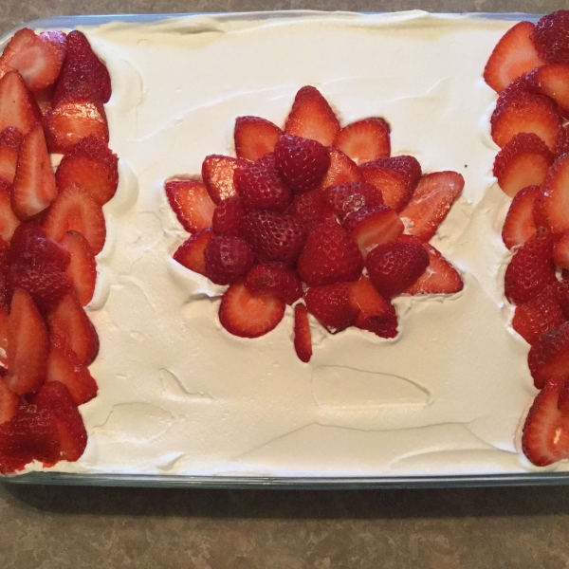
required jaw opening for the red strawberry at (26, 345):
2.0 centimeters.
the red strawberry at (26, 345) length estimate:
5.0 centimeters.
